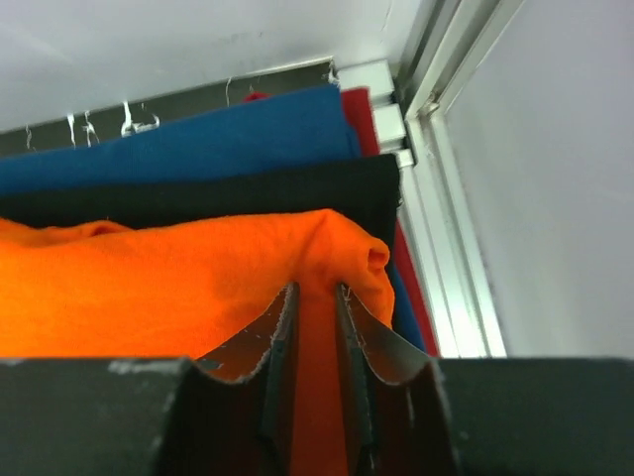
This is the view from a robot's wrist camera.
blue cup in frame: No.
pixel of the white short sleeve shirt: Can't see any white short sleeve shirt.
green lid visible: No.
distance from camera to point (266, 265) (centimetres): 14.2
